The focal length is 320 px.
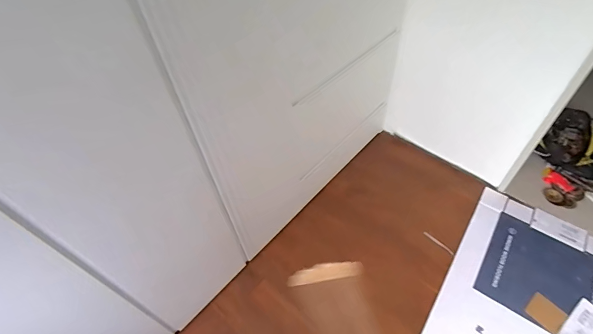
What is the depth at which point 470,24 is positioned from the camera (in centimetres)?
140.0

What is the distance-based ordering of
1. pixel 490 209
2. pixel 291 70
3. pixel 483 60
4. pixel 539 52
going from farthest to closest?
pixel 490 209, pixel 483 60, pixel 539 52, pixel 291 70

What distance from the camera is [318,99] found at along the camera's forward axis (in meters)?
1.366

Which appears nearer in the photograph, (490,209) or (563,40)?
(563,40)

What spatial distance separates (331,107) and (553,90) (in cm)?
96.0

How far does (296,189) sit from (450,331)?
0.934 meters

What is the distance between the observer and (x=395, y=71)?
5.680 ft

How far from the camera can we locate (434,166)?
6.148ft

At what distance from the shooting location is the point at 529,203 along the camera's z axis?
5.491ft

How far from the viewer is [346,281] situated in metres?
1.507

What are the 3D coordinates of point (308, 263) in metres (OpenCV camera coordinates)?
(0.065, 0.466, 1.564)

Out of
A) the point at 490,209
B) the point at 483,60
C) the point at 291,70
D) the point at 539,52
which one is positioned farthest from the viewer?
the point at 490,209

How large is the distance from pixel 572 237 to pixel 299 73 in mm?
1593

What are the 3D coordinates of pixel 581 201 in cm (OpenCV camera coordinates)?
(153.9, 18.4, 161.0)

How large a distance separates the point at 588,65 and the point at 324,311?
58.21 inches

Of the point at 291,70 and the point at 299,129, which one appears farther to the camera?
the point at 299,129

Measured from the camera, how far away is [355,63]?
1437 mm

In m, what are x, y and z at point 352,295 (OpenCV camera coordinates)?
(0.265, 0.590, 1.477)

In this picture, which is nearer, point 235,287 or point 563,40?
point 563,40

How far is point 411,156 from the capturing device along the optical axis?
1.924 meters

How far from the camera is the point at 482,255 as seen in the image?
1517 mm

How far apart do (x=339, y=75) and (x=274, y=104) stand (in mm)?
369

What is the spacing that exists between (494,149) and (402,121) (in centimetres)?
53.3
